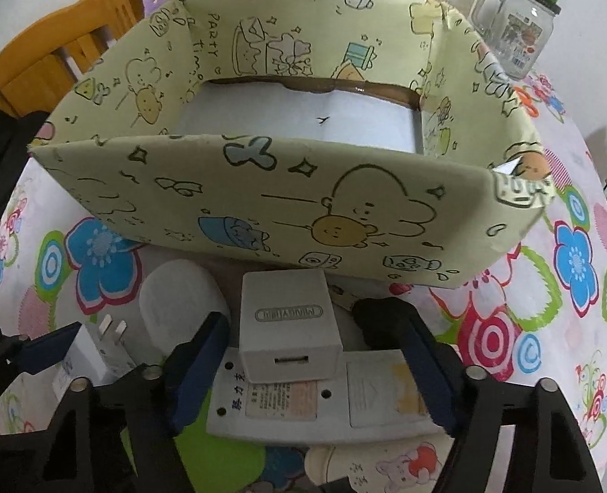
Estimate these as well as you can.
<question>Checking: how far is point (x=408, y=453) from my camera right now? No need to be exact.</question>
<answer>10cm</answer>
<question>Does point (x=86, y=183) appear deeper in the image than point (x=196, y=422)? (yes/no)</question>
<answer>No</answer>
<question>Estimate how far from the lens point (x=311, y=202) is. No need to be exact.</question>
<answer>7cm</answer>
